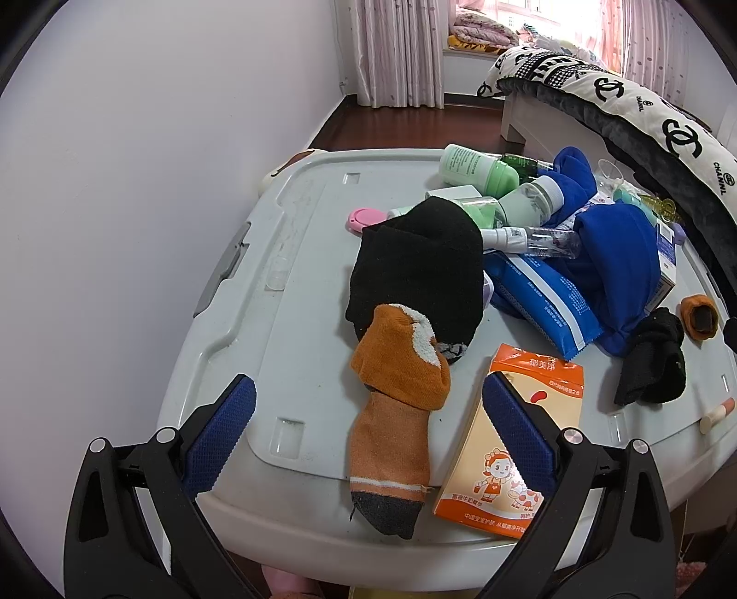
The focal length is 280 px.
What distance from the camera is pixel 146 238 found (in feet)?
1.099

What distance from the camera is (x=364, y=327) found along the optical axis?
0.175 meters

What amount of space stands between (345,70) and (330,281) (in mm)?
1926

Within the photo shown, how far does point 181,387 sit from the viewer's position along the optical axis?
0.168 meters

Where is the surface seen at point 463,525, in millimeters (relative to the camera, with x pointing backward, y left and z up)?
(-104, -47, -115)

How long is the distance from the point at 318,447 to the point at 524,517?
0.409 feet

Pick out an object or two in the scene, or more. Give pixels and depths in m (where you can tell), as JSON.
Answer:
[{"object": "white wall", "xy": [138, 184]}, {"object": "grey storage-bin lid", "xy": [304, 295], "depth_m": 0.220}, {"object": "orange flat carton", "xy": [477, 453], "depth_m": 0.124}, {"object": "black sock", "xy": [419, 272], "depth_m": 0.170}, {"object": "orange sock", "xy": [392, 406], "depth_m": 0.142}]

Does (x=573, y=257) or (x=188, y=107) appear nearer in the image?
(x=573, y=257)

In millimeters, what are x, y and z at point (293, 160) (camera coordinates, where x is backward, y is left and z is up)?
(-634, 195, 350)

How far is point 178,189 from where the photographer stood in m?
0.395

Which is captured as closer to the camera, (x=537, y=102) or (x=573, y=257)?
(x=573, y=257)

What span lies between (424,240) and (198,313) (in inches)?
7.49

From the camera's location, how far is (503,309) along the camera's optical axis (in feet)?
0.645

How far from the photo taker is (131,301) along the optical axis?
31.2 centimetres

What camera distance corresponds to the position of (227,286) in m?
0.224

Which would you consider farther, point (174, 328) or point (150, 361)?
point (174, 328)

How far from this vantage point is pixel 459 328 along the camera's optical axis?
0.538 feet

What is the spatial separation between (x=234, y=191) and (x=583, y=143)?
0.991m
